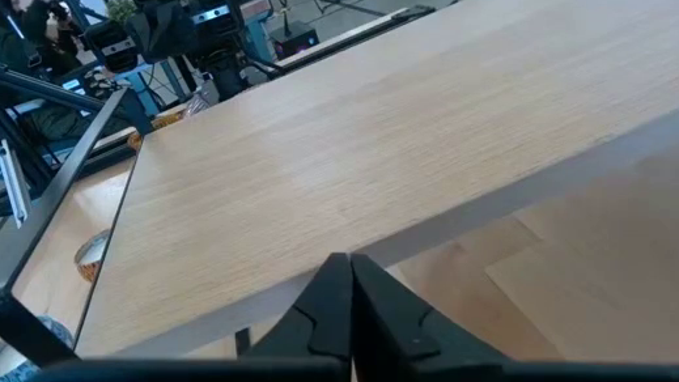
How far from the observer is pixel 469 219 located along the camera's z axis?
13.2 cm

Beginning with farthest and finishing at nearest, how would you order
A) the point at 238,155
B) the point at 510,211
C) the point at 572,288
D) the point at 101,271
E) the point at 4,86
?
the point at 4,86
the point at 572,288
the point at 238,155
the point at 101,271
the point at 510,211

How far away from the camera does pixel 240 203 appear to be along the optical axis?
0.17 metres

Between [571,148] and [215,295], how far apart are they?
0.390 feet

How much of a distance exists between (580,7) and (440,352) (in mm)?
230

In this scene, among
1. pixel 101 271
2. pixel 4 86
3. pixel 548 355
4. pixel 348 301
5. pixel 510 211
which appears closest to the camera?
pixel 348 301

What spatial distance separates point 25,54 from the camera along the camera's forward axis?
5.823 feet

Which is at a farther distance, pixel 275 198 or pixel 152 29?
pixel 152 29

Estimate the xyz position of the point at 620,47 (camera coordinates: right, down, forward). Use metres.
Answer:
(0.113, -0.057, 0.179)

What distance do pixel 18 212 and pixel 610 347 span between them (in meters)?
0.73

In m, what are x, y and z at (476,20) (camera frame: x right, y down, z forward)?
(0.080, -0.101, 0.258)

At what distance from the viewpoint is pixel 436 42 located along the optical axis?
0.25m

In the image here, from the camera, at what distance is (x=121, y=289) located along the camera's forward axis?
0.14 meters

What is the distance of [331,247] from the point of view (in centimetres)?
13.1

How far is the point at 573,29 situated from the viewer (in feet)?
0.68

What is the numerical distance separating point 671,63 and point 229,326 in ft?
0.58

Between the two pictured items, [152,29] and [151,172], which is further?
[152,29]

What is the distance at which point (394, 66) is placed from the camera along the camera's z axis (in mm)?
240

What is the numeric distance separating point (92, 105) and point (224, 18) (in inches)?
11.46

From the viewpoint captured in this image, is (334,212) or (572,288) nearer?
(334,212)

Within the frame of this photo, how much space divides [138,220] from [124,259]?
0.03m

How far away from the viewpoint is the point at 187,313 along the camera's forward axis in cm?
12.6

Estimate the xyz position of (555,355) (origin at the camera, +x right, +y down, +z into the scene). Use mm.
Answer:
(117, 89, 235)
